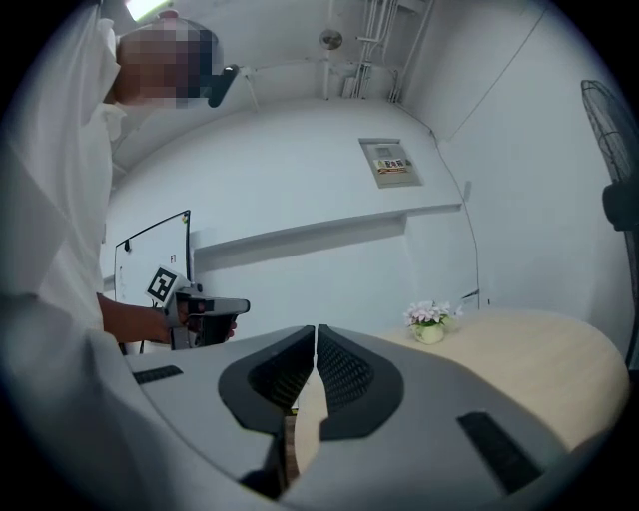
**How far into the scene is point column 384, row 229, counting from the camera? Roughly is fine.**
46 inches

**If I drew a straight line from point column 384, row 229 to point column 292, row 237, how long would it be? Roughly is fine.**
30 inches

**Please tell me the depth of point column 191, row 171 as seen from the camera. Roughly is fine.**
43 inches

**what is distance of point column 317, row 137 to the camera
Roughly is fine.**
46 inches

